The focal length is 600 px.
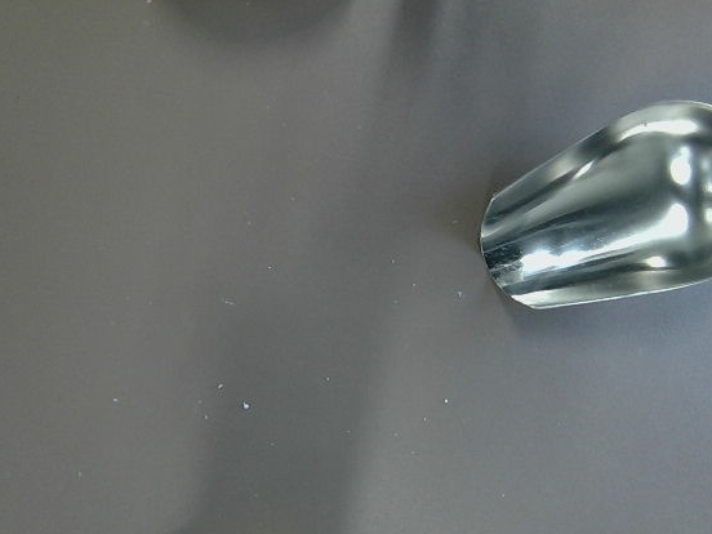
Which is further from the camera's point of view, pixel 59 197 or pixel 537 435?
pixel 59 197

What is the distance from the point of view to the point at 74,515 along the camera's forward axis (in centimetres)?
35.5

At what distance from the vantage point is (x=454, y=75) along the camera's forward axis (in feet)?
1.184

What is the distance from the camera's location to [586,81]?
0.354 m

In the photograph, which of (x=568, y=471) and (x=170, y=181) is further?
(x=170, y=181)

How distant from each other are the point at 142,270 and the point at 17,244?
83mm

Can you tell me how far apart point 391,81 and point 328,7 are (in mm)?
63

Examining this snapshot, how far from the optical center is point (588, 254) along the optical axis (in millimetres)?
321

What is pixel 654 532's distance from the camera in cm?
32.8

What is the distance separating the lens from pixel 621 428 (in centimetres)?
33.5

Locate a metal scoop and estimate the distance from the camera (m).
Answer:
(631,208), 0.313 m

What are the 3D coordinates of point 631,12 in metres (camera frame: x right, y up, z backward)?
(0.165, 0.152, -0.356)

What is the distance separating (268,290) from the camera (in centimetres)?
35.8

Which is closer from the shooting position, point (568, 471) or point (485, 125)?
point (568, 471)

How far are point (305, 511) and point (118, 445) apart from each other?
4.67 inches

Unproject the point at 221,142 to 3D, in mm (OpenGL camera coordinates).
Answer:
(-83, 77, -369)

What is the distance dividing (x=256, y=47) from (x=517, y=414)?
0.272 meters

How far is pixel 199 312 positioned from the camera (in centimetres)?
36.1
